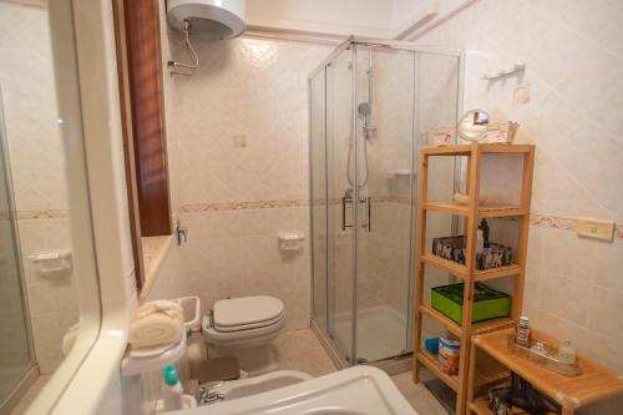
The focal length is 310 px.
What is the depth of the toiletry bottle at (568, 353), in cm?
118.1
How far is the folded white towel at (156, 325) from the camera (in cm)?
65.9
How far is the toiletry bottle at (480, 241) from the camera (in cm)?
151.2
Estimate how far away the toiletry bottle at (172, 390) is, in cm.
78.3
